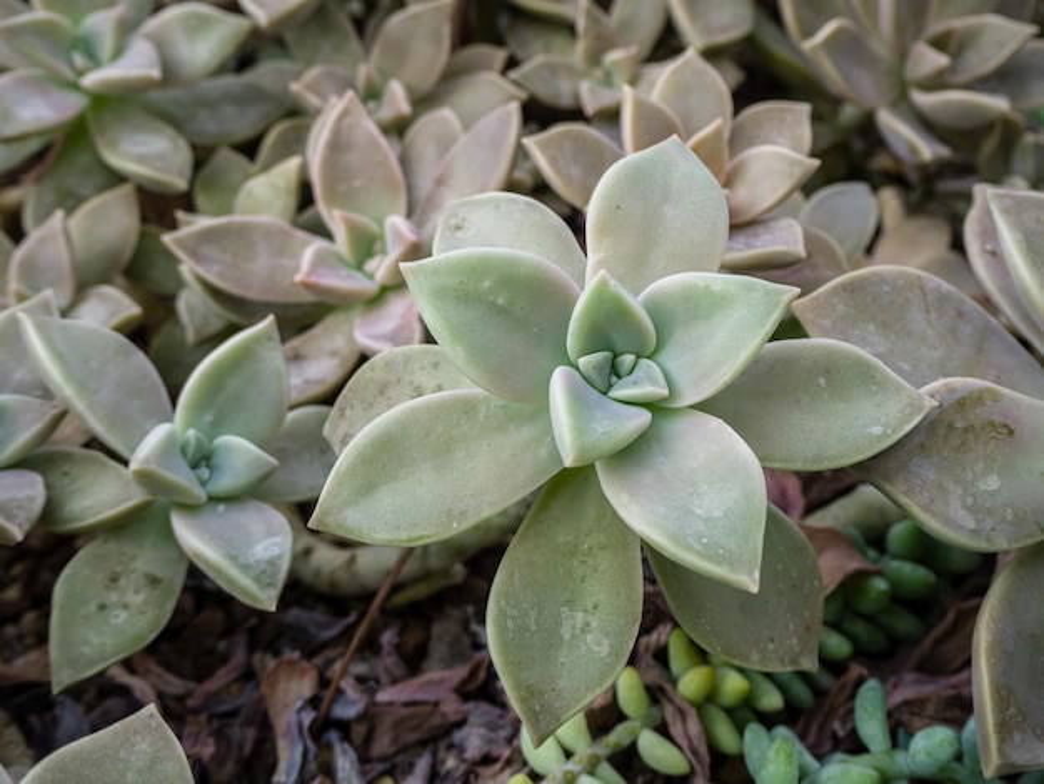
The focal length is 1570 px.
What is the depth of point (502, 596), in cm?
25.2
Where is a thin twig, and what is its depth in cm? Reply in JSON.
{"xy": [359, 639], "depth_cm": 29.7}
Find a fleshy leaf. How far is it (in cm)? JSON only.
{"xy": [564, 603], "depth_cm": 25.1}
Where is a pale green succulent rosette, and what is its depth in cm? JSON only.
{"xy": [611, 432], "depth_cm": 23.8}
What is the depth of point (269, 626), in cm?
32.1
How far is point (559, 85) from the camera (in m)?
0.356
